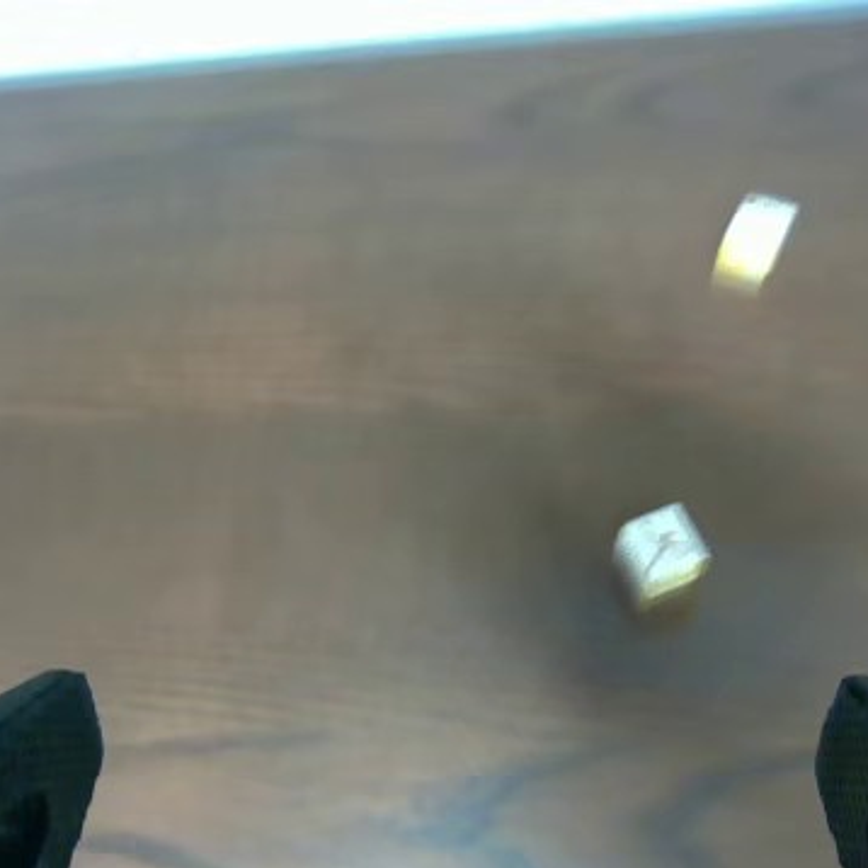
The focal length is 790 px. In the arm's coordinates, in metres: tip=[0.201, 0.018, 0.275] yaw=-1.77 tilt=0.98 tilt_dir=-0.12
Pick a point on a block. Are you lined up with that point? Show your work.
Block: pixel (658, 549)
Going straight down, the gripper lands at: (528, 841)
Offset right in the image ≈ 0.066 m
Offset up in the image ≈ 0.122 m
Image right, in the arm's axes = (cos(yaw), sin(yaw)) = (cos(-1.77), sin(-1.77)) = (-0.198, -0.980)
Image up, in the arm's axes = (-sin(yaw), cos(yaw)) = (0.980, -0.198)
Move = offset right · image right + offset up · image up = 0.066 · (-0.198, -0.980) + 0.122 · (0.980, -0.198) = (0.106, -0.089) m
Target = tip + move = (0.201, 0.018) + (0.106, -0.089) = (0.307, -0.071) m
Length of the move = √(0.106² + (-0.089)²) = 0.138 m
Lined up (within 0.02 m)? 0.138 ≥ 0.02, so no
